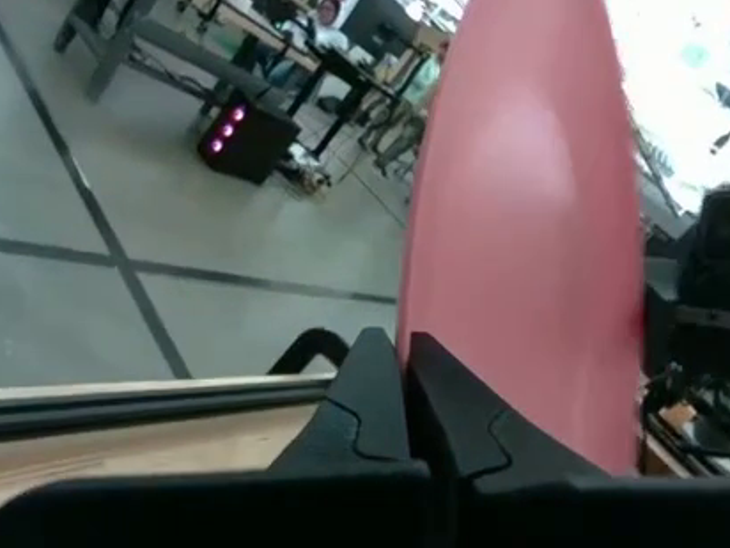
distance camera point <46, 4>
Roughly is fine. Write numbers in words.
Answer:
three hundred ninety-three centimetres
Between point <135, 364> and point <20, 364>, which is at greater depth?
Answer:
point <135, 364>
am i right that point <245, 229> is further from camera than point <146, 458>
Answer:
yes
